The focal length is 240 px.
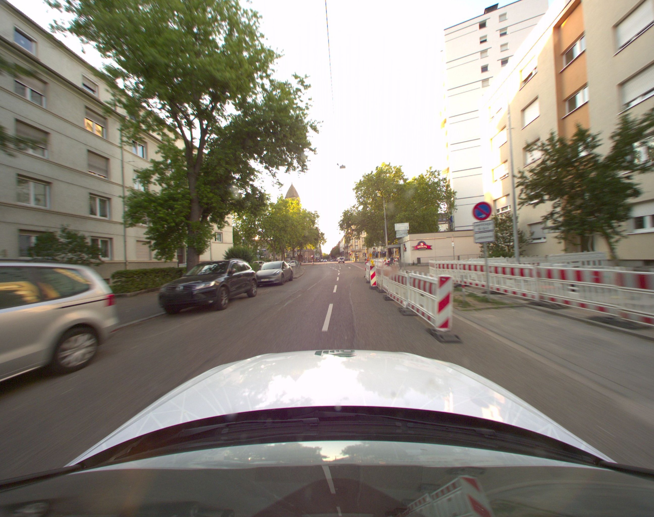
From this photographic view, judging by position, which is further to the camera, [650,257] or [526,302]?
[650,257]

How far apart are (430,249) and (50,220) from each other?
118ft

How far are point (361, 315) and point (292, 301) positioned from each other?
136 inches

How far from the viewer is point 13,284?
419 centimetres

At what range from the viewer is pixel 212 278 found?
8104 millimetres

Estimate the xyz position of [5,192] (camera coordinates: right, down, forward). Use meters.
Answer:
(-17.02, -3.33, 12.77)

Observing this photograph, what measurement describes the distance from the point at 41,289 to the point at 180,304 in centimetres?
403

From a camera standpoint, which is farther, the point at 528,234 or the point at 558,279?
the point at 528,234

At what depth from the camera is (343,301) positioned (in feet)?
29.1

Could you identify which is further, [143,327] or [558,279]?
[143,327]

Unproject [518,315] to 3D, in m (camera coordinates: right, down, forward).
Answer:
(4.71, 1.44, 6.16)

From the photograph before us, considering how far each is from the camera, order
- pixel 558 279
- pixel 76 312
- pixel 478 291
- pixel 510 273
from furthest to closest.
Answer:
pixel 478 291
pixel 510 273
pixel 558 279
pixel 76 312

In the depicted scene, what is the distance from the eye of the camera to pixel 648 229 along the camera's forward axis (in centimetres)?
1058

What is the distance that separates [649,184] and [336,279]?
15.9 m

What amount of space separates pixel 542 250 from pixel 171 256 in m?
24.3

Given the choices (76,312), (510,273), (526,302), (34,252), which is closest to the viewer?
(76,312)

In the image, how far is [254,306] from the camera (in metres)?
8.49

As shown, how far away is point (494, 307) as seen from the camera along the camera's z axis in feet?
22.7

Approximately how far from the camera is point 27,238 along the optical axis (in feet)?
46.4

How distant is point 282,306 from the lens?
8266 millimetres

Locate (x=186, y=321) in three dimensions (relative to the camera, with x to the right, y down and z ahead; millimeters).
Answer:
(-4062, 1778, 6855)

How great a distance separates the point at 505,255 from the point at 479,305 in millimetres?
12923

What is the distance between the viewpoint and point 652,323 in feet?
13.6
